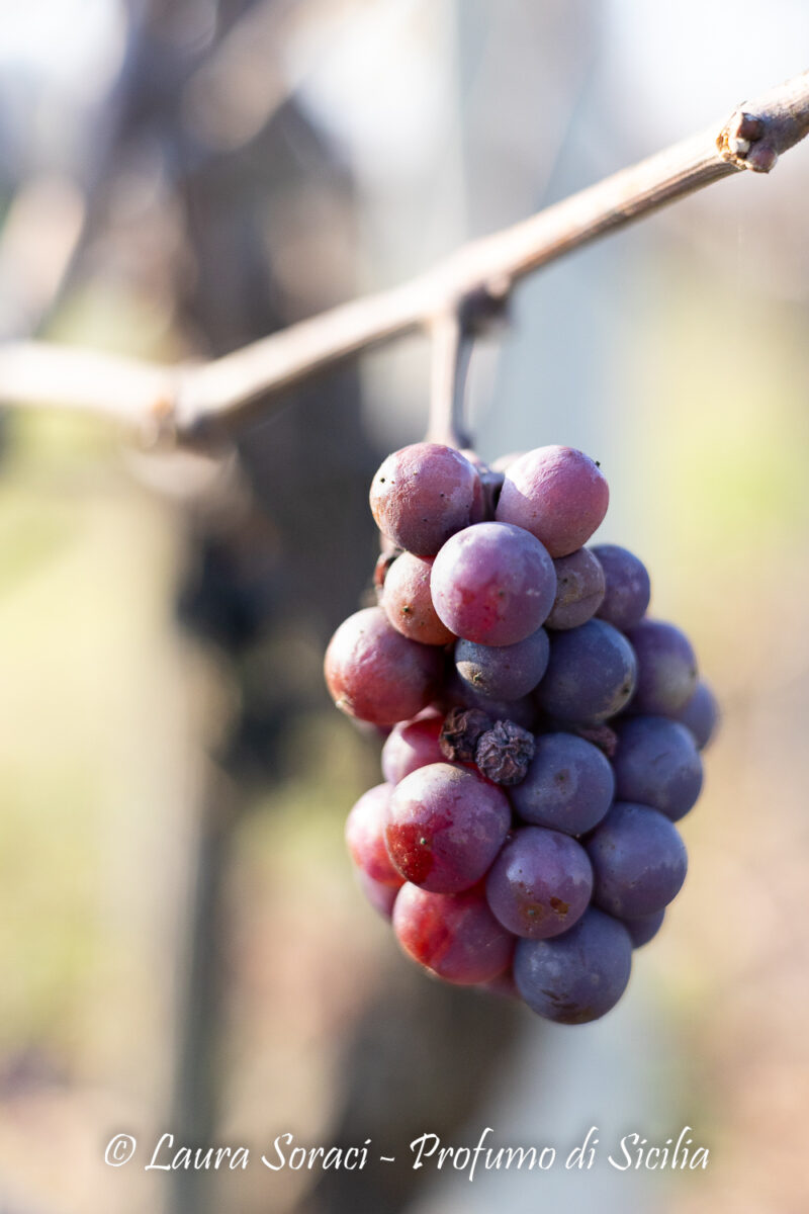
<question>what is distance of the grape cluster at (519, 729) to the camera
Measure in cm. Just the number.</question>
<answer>13.1</answer>
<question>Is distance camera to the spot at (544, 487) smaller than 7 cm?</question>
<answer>No.</answer>
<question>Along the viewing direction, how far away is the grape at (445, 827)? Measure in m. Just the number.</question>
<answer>0.126</answer>
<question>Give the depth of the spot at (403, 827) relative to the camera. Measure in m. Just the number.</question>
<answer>0.128</answer>
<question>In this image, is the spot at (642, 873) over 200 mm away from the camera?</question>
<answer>No.</answer>
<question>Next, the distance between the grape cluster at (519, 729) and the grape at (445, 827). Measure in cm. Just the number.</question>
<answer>1.4</answer>
